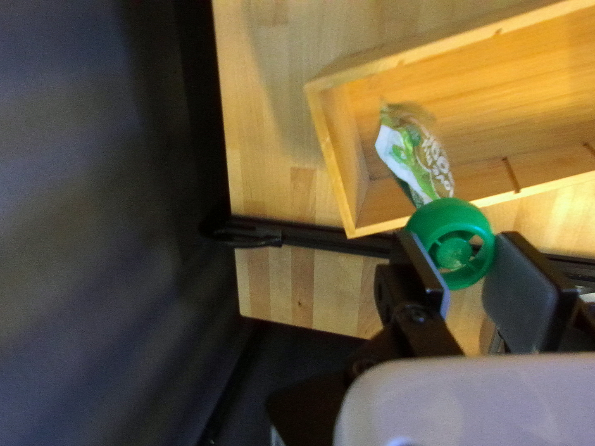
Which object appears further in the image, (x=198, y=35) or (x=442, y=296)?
(x=198, y=35)

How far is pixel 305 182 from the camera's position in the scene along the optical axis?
46.8 centimetres

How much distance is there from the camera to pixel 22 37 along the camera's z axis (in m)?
0.394

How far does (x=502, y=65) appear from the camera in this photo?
0.364 metres

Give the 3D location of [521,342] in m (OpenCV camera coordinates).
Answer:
(0.069, 0.037, 0.136)

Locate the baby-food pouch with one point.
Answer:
[420, 156]

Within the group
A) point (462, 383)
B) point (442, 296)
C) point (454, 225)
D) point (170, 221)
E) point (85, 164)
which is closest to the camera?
point (462, 383)

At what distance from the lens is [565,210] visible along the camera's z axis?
0.412 metres

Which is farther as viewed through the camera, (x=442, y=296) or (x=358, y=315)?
(x=358, y=315)

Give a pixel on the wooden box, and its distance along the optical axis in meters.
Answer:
[548, 90], 0.364 meters

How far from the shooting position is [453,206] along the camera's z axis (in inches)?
6.18

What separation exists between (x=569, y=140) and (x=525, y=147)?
0.032m

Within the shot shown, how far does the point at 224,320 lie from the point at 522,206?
1.978 ft

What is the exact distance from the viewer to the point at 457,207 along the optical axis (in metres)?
0.156

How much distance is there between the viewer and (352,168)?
37.3 centimetres

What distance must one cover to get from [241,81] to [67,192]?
22.0 cm

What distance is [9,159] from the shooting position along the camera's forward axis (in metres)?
0.391

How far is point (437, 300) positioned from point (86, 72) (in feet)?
1.559

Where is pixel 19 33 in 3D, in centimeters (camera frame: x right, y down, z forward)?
(-25.3, -17.2, 39.0)
